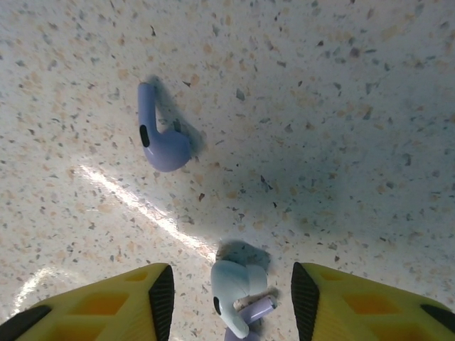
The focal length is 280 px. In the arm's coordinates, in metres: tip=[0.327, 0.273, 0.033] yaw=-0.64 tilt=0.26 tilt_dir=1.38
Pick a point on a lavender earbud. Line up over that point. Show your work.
Lavender earbud: at (161, 138)
Going straight down, the gripper lands at: (238, 244)
Gap right in the image ≈ -0.026 m
Gap up in the image ≈ 0.045 m
Image right, in the arm's axes = (cos(yaw), sin(yaw)) = (cos(-0.64), sin(-0.64)) = (0.802, -0.597)
Image up, in the arm's axes = (-sin(yaw), cos(yaw)) = (0.597, 0.802)
Move = gap right × image right + gap up × image up = -0.026 × (0.802, -0.597) + 0.045 × (0.597, 0.802) = (0.006, 0.052) m
Target = tip + move = (0.327, 0.273) + (0.006, 0.052) = (0.333, 0.325) m
Distance to move = √(0.006² + 0.052²) = 0.052 m
Lined up already (within 0.02 m)? 0.052 ≥ 0.02, so no
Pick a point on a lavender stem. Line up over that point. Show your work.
Lavender stem: at (254, 311)
Going straight down, the gripper lands at: (238, 244)
Gap right in the image ≈ 0.007 m
Gap up in the image ≈ -0.031 m
Image right, in the arm's axes = (cos(yaw), sin(yaw)) = (cos(-0.64), sin(-0.64)) = (0.802, -0.597)
Image up, in the arm's axes = (-sin(yaw), cos(yaw)) = (0.597, 0.802)
Move = gap right × image right + gap up × image up = 0.007 × (0.802, -0.597) + (-0.031) × (0.597, 0.802) = (-0.013, -0.029) m
Target = tip + move = (0.327, 0.273) + (-0.013, -0.029) = (0.314, 0.244) m
Distance to move = √((-0.013)² + (-0.029)²) = 0.032 m
Lined up already (within 0.02 m)? 0.032 ≥ 0.02, so no
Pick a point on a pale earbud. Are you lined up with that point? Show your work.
Pale earbud: at (229, 281)
Going straight down, the gripper lands at: (238, 244)
Gap right in the image ≈ -0.004 m
Gap up in the image ≈ -0.012 m
Image right, in the arm's axes = (cos(yaw), sin(yaw)) = (cos(-0.64), sin(-0.64)) = (0.802, -0.597)
Image up, in the arm's axes = (-sin(yaw), cos(yaw)) = (0.597, 0.802)
Move = gap right × image right + gap up × image up = -0.004 × (0.802, -0.597) + (-0.012) × (0.597, 0.802) = (-0.010, -0.007) m
Target = tip + move = (0.327, 0.273) + (-0.010, -0.007) = (0.317, 0.266) m
Distance to move = √((-0.010)² + (-0.007)²) = 0.012 m
Lined up (within 0.02 m)? 0.012 < 0.02, so yes
